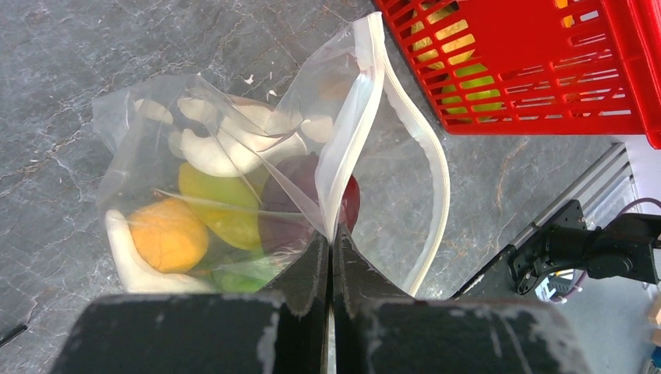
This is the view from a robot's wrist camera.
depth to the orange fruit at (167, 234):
26 cm
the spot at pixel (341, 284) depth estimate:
8 cm
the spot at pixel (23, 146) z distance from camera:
25 cm
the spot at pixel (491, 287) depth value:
49 cm
